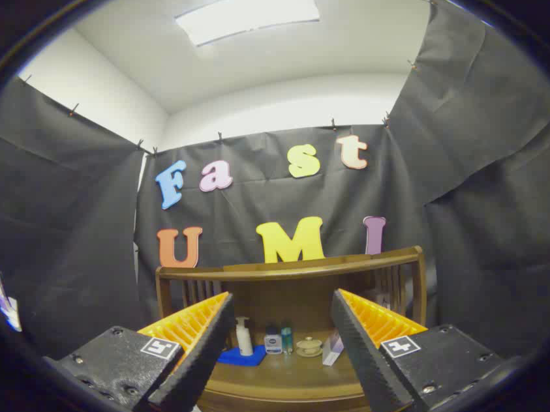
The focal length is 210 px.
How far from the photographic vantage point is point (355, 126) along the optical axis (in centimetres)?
141.4

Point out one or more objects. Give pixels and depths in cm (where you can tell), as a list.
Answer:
- slim teal bottle (286, 339): 56.8 cm
- small white box (333, 349): 44.7 cm
- wooden cabinet (282, 396)
- white pump bottle (244, 336): 55.1 cm
- slatted wooden rail (288, 266)
- ceiling light panel (247, 14)

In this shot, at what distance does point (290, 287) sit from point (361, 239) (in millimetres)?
586

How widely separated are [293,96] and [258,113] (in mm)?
440

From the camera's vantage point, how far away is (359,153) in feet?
4.246

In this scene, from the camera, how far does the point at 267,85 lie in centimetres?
211.4

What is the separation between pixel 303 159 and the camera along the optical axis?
132.3 centimetres

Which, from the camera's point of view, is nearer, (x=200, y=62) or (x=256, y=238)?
(x=256, y=238)

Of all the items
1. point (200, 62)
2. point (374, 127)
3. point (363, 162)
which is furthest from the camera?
point (200, 62)

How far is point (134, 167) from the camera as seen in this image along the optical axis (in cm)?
120.9

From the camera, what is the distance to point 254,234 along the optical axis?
110.3 cm

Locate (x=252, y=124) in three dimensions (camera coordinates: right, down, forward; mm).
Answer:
(-223, -891, 1866)

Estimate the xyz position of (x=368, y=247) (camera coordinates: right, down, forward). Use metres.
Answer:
(0.506, 0.256, 1.035)

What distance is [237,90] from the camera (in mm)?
2202

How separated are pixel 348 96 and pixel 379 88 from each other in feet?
1.544

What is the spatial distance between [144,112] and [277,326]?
2740 millimetres

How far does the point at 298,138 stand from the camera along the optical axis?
1.422m
